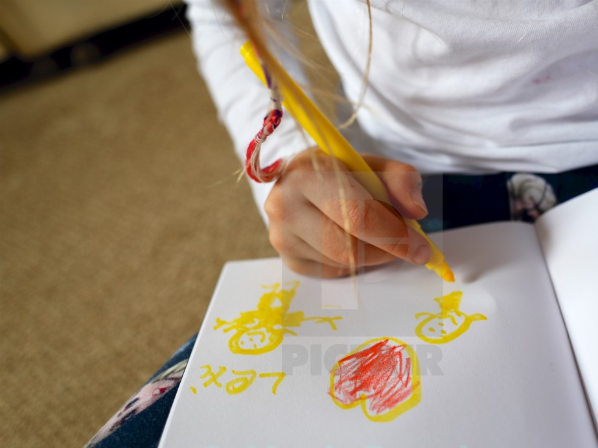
- How much jaw opening does the yellow marker pen require? In millimetres, please.
- 10 mm.
- How far away does the yellow marker pen sit from the point where this was shot? In millimetres, please.
- 294 mm.
